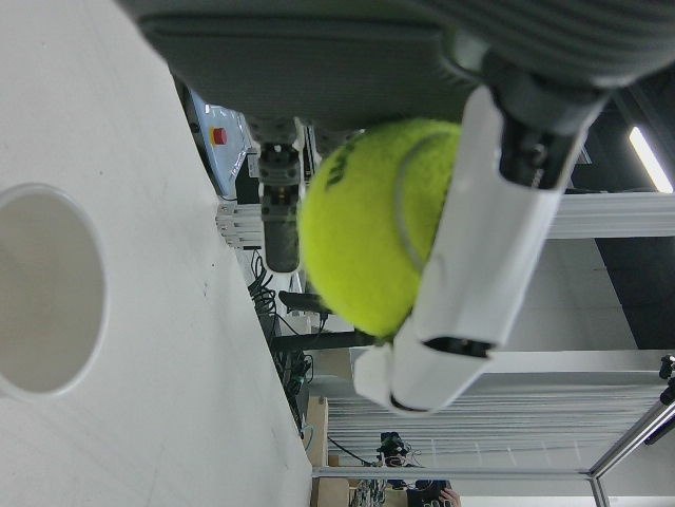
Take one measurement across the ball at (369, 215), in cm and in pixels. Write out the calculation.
Actual size ≈ 4.5 cm
Endpoints: (338, 314), (399, 122)
Size in the image = √((399 - 338)² + (314 - 122)²) = 201 px
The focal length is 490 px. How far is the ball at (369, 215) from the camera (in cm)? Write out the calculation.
Depth = focal length · actual size / size in the image = 490 · 4.5 / 201 = 11.0 cm
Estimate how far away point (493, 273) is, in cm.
8.3
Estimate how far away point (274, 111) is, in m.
0.099
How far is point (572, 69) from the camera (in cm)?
6.2
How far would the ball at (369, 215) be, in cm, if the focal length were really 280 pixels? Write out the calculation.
Depth = focal length · actual size / size in the image = 280 · 4.5 / 201 = 6.3 cm
